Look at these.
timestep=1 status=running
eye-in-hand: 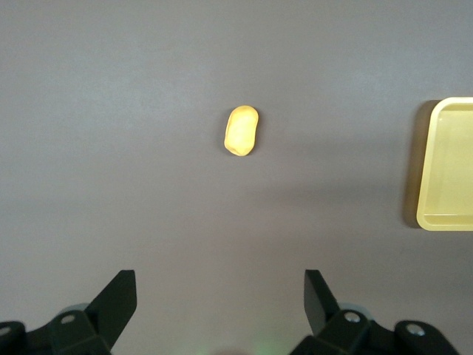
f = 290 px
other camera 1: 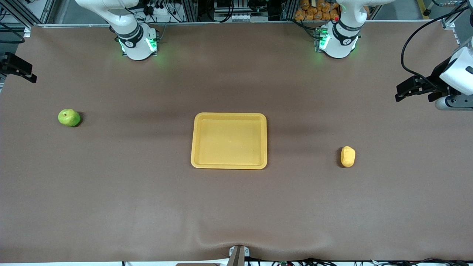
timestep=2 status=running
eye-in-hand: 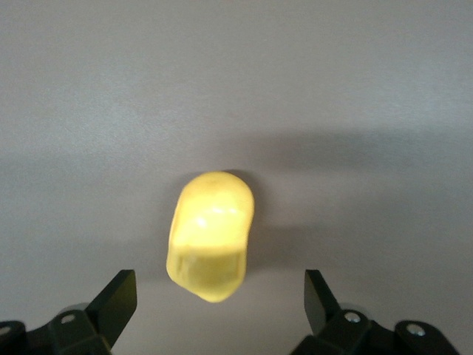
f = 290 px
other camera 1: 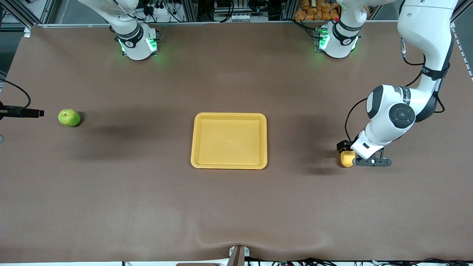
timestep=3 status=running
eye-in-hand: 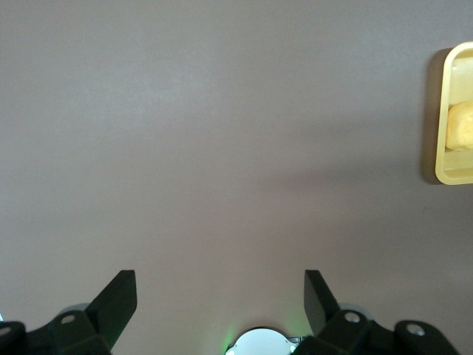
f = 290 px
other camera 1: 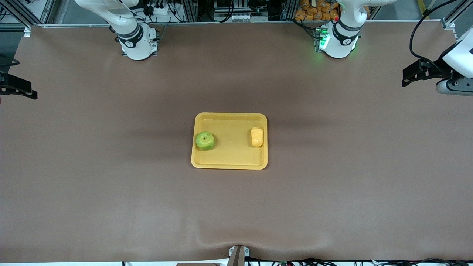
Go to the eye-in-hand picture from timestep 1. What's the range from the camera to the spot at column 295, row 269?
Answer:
approximately 62.2cm
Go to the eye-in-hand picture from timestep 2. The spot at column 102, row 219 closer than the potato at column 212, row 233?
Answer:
nope
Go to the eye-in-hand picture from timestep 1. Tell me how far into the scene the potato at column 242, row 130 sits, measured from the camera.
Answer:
approximately 52.3cm
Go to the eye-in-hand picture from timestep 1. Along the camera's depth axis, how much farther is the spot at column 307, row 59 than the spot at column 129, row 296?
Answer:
approximately 39.3cm
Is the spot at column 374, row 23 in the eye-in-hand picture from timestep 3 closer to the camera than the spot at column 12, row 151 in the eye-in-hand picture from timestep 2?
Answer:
nope
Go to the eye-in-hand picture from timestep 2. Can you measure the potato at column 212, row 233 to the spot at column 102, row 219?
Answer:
approximately 10.6cm
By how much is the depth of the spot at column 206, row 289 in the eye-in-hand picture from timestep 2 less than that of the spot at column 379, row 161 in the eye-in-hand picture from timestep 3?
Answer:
39.3cm
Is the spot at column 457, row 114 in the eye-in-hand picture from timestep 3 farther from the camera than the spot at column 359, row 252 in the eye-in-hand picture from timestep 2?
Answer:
yep
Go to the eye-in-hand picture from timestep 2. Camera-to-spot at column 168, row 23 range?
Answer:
approximately 21.2cm
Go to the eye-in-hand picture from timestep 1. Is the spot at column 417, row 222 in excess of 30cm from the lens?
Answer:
yep
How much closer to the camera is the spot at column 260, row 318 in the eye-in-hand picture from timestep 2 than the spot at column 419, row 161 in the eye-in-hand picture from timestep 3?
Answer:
33.9cm
